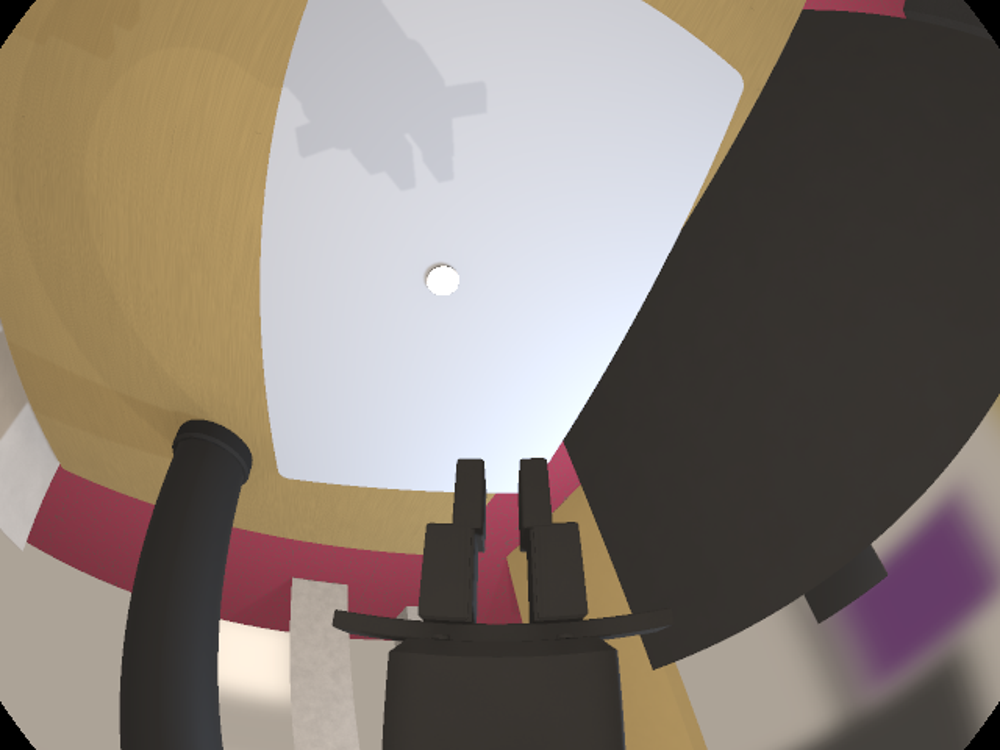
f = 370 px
Q1. How much do the fingers need to go left or right to get in line with the coin?
[A] 3.9 cm to the right [B] 3.9 cm to the left
A1. B

Q2. From the tips of the fingers, how far forward along the approach axis is the coin?
[A] 15.0 cm [B] 26.1 cm
A2. A

Q3. remaining TCP advance to the surface at (703, 63)?
[A] 19.9 cm [B] 11.3 cm [C] 35.1 cm [D] 61.9 cm
A3. A

Q4. Right or left: which way to slide the gripper toward the surface at (425, 339)?
[A] right [B] left
A4. B

Q5. lateral offset of the surface at (689, 196) from the end effector's fingertips.
[A] 14.6 cm to the right [B] 14.6 cm to the left
A5. A

Q6. What direction, left or right, puts the gripper in line with the surface at (703, 63)?
[A] left [B] right
A6. B

Q7. 29 cm forward along the gripper axis — would that still leave it short of the surface at (689, 196)?
[A] No [B] Yes
A7. A

